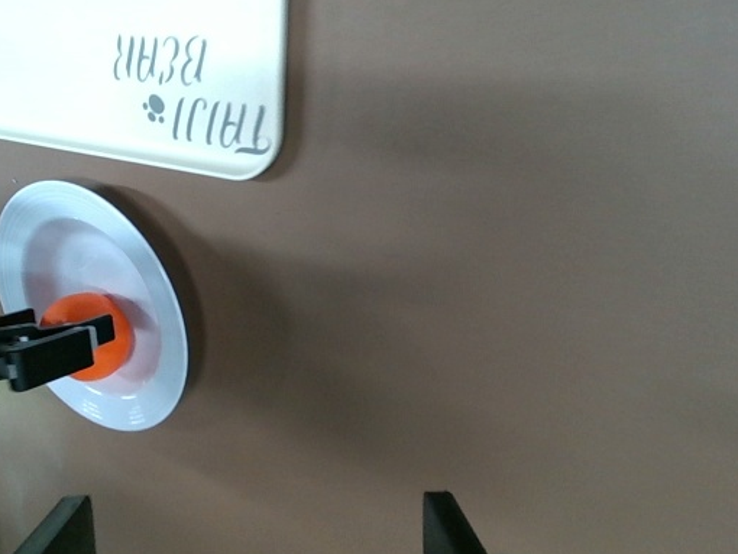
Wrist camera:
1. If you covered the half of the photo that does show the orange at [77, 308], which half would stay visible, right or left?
Right.
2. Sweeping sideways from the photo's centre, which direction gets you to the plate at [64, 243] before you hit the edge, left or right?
Left.
